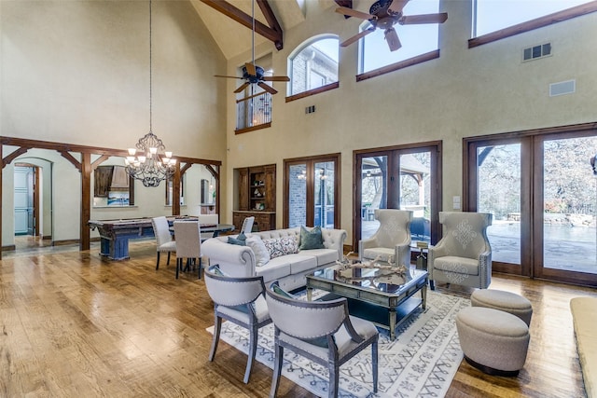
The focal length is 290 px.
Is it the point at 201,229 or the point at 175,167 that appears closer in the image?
the point at 201,229

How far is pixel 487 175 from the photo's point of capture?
527 centimetres

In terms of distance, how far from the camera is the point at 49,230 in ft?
28.8

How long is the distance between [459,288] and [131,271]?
5.38 metres

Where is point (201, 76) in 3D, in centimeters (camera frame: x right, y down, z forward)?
(-311, -390, 939)

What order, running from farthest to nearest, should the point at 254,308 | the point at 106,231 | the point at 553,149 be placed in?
the point at 106,231 > the point at 553,149 > the point at 254,308

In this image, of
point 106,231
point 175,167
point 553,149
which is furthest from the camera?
point 175,167

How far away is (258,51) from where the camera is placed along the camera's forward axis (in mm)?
9195

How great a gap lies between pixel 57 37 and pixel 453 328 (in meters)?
9.53

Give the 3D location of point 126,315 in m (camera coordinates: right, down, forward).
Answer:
(-1.95, 1.32, 3.33)

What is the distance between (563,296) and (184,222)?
557 cm

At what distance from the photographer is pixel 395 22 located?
12.2 feet

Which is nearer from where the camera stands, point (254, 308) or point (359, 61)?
point (254, 308)

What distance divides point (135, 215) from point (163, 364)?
8.48 m

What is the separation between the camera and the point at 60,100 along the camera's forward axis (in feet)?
22.5

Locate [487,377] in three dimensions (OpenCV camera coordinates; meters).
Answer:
(1.40, 1.33, 2.18)

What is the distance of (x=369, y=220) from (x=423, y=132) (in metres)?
2.23

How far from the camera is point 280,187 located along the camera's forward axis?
862 centimetres

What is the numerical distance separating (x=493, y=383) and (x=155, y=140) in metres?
8.32

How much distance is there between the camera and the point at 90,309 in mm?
3480

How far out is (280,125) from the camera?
8.53 m

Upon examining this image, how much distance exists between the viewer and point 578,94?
440 cm

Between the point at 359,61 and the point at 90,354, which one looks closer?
the point at 90,354
